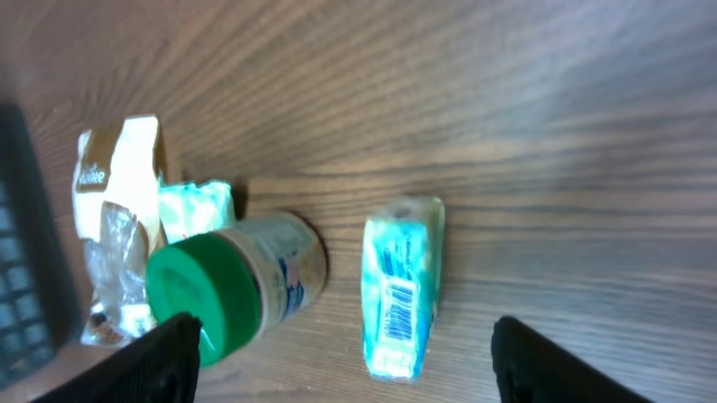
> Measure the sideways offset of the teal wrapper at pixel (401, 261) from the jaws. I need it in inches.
0.7 right
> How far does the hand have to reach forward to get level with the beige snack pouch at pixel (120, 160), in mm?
219
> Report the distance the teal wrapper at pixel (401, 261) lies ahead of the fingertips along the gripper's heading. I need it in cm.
5.5
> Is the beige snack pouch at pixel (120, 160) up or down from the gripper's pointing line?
down
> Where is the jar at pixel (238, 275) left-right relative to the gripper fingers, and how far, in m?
0.058 left
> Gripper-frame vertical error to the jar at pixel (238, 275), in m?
0.037 down
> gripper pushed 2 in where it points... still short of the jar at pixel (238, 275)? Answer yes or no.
yes
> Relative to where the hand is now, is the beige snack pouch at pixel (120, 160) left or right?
left
